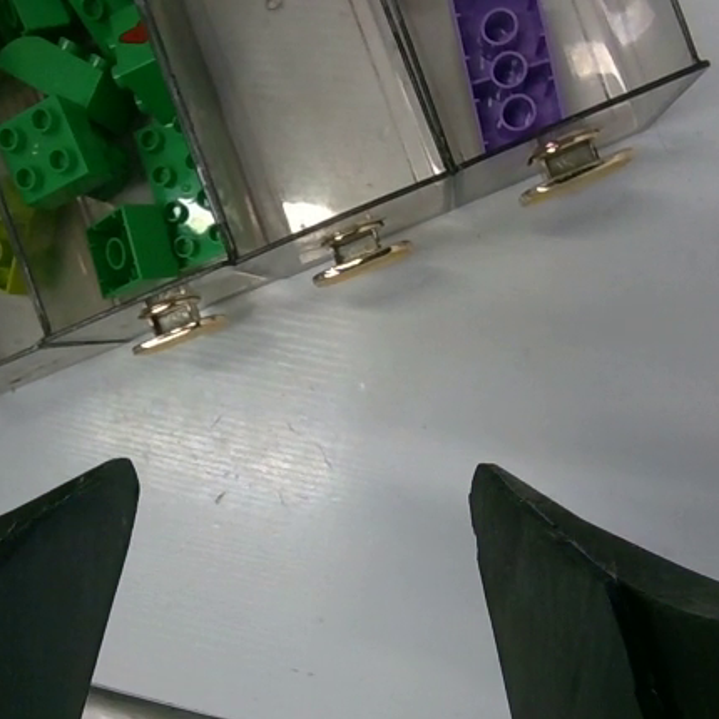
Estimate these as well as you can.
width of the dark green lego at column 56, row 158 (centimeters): 4
